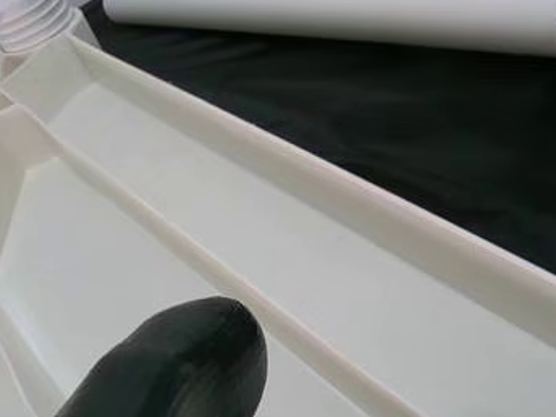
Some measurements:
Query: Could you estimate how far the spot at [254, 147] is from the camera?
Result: 0.280 m
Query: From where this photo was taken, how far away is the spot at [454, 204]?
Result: 0.251 m
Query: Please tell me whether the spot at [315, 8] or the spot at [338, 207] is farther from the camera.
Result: The spot at [315, 8]
